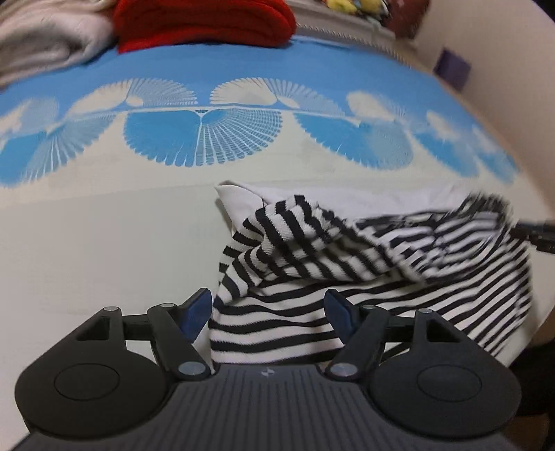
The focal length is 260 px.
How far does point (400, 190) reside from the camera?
1.196 feet

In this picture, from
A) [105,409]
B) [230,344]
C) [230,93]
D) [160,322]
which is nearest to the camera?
[105,409]

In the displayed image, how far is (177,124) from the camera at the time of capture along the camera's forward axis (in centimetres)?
36.5

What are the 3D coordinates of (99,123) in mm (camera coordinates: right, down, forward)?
(-293, -186, 340)

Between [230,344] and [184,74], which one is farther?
[184,74]

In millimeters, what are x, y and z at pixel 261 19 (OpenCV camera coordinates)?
(-30, -647, 587)

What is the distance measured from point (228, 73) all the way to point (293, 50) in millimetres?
361

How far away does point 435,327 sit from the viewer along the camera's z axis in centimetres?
7.7

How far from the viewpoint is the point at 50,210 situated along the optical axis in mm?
237

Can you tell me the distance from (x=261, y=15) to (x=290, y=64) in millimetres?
203

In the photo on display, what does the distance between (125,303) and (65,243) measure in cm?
10.9

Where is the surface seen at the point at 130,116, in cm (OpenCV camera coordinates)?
(-23.9, -19.7, 36.0)

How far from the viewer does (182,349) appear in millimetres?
68

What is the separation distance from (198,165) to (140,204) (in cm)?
9.3

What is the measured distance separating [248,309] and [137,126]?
0.334m

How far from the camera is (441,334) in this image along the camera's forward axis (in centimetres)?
7.3

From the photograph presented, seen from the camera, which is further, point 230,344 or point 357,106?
point 357,106

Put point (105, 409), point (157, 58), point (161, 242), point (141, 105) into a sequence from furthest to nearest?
point (157, 58), point (141, 105), point (161, 242), point (105, 409)

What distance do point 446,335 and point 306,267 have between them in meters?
0.159

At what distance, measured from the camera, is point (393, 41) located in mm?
1098

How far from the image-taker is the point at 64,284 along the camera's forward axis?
0.197 metres

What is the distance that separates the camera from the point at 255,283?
0.735ft

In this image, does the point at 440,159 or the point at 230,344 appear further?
the point at 440,159
